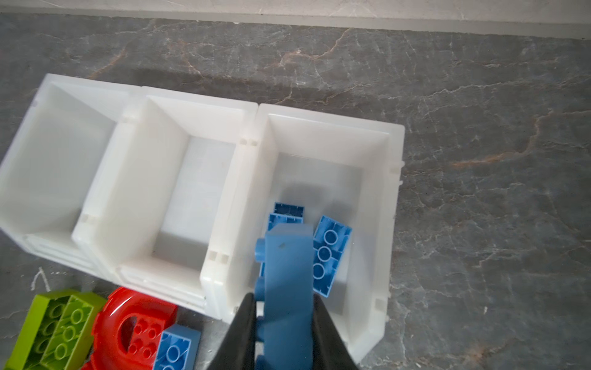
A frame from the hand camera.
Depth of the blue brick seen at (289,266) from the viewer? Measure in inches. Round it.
3 in
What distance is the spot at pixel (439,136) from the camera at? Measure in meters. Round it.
0.24 m
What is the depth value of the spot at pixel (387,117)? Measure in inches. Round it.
10 in
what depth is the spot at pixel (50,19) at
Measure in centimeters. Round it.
37 cm
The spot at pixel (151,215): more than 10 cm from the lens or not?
Yes
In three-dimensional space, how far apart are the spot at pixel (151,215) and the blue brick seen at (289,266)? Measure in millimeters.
210 mm
